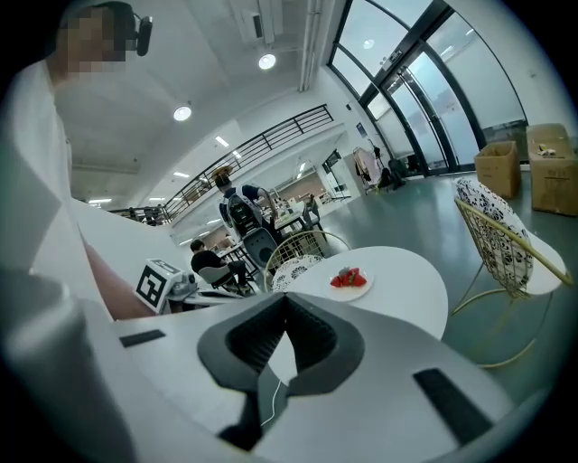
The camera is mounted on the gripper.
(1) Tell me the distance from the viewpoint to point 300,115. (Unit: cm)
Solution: Approx. 413cm
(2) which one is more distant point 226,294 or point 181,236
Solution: Point 181,236
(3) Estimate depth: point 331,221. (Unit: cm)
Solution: Approx. 400cm
